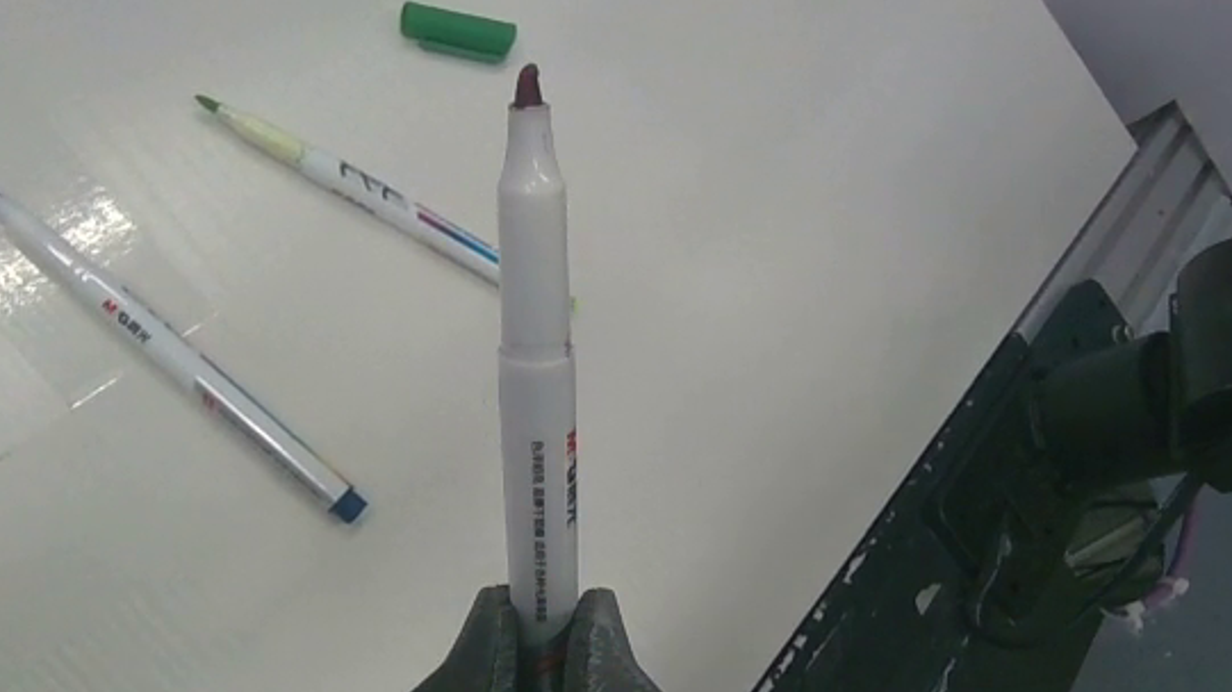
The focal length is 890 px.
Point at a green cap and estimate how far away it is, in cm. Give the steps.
Location: (442, 30)
Edges: (401, 22), (510, 45)
Apparent size = √((510 - 401)² + (45 - 22)²) = 111 px
Actual size ≈ 3.9 cm
Depth = focal length × actual size / apparent size = 890 × 3.9 / 111 = 31.3 cm
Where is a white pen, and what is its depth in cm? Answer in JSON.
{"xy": [62, 262], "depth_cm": 24.3}
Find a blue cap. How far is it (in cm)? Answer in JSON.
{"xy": [347, 508], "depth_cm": 26.1}
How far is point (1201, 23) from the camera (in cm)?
53.3
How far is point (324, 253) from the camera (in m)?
0.28
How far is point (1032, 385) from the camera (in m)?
0.42
